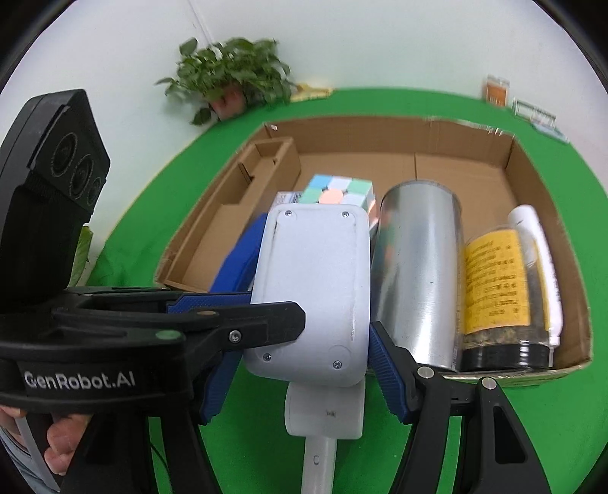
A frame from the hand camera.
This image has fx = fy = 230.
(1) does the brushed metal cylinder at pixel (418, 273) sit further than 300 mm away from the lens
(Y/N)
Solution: N
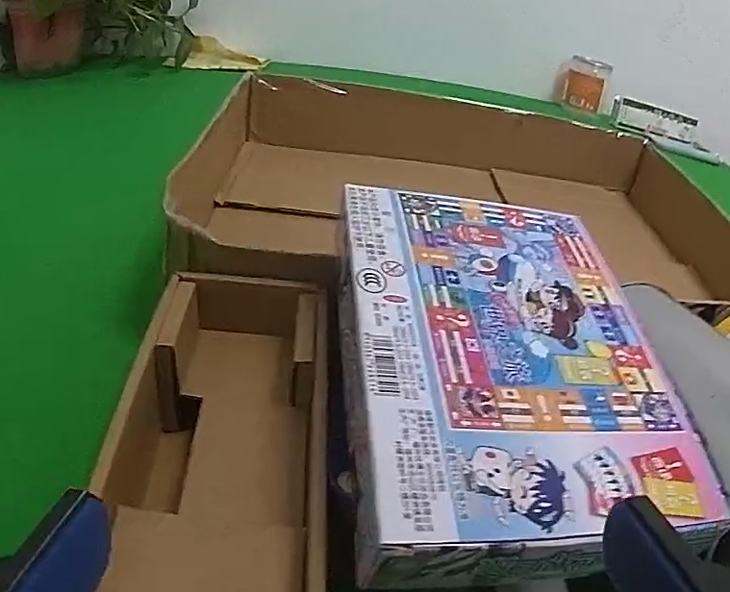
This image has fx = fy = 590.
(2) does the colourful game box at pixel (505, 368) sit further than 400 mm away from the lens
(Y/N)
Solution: N
